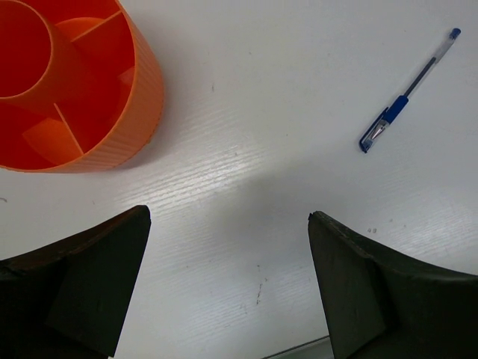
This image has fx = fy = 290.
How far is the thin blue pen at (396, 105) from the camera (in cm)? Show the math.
True span ≈ 14.9 cm
Edge pixels: (361, 148), (460, 30)
Apparent span = √((460 − 361)² + (148 − 30)²) = 154 px
Distance = focal length × true span / apparent span = 290 × 14.9 / 154 = 28.1 cm
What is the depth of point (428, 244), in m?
0.287
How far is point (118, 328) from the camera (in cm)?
11.6
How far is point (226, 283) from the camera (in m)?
0.292
